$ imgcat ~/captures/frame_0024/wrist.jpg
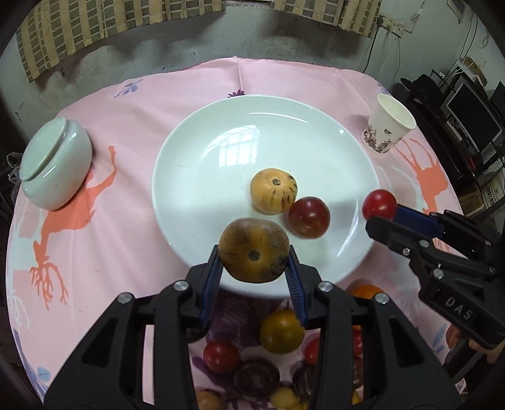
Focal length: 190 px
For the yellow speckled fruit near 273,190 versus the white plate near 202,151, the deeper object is the white plate.
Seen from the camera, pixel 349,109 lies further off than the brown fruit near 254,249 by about 7.8 inches.
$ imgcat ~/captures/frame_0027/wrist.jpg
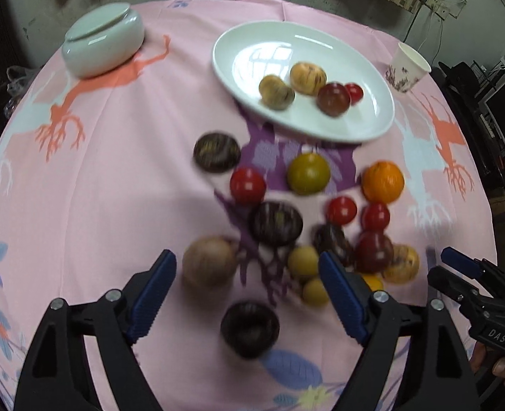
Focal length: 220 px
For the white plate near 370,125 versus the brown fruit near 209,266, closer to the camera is the brown fruit.
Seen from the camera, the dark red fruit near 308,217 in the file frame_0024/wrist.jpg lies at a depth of 6.5 inches.
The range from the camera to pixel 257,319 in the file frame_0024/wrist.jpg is 6.1 inches.
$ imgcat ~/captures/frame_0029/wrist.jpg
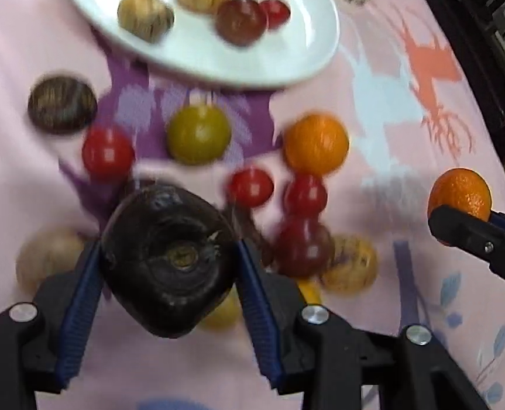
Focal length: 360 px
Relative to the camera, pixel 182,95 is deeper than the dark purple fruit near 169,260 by 5.1 inches.
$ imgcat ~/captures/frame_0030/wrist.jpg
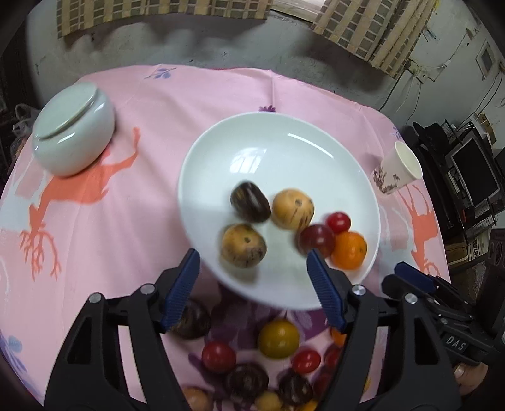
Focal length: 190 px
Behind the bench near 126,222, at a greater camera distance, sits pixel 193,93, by 4.0 inches.
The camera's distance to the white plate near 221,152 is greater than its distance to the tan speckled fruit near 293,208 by 1.6 inches.
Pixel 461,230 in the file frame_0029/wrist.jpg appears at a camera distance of 6.8 inches.
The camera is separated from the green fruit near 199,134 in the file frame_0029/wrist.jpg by 7.9 inches.
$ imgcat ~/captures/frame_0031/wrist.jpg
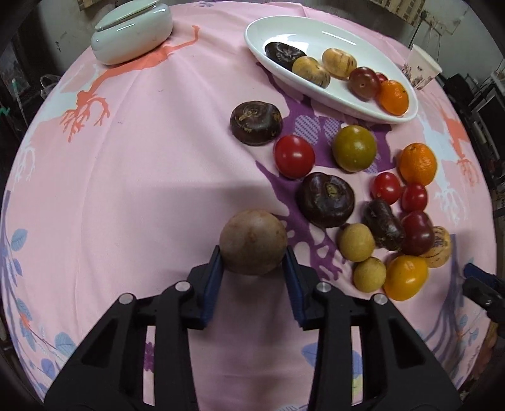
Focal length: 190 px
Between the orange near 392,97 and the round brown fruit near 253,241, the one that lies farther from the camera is the orange.
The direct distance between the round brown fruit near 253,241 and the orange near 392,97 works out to 8.8 inches.
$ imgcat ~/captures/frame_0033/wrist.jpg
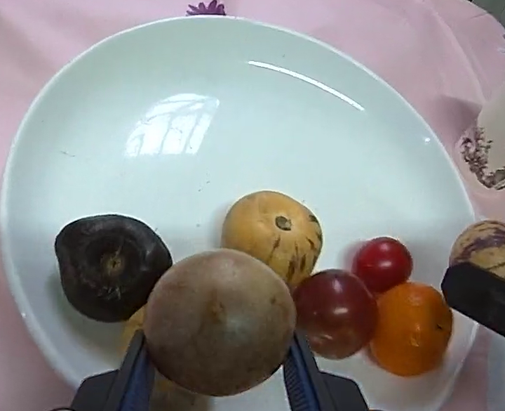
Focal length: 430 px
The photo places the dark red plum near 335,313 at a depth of 6.8 inches.
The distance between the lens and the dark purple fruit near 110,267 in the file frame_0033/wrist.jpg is 6.4 inches.
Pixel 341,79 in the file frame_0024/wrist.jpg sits 13.6 inches from the camera.
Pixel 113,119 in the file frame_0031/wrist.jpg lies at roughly 5.9 inches from the camera.
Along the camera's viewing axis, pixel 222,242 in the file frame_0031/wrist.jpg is 4.4 inches out.
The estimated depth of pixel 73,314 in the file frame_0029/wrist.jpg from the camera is 3.0 inches.
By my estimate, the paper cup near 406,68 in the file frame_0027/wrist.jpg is 9.2 inches from the camera.
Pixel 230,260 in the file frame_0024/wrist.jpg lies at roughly 4.0 inches from the camera.
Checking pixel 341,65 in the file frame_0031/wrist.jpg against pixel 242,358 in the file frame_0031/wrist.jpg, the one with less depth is pixel 242,358 in the file frame_0031/wrist.jpg.
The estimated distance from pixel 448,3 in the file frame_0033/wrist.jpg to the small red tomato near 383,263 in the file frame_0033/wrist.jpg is 15.7 inches.
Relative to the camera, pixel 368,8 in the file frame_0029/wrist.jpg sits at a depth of 15.3 inches.
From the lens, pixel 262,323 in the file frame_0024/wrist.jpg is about 6.1 inches away.
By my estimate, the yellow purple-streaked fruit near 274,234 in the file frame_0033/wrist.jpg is 7.2 inches from the camera.
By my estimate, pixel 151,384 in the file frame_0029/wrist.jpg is 7.1 inches from the camera.
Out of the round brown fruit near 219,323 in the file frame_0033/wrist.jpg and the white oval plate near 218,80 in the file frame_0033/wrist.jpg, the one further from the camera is the white oval plate.
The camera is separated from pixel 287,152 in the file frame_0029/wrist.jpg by 9.9 inches.
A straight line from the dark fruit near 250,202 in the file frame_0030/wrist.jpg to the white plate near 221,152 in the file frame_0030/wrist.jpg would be 3.7 inches long.
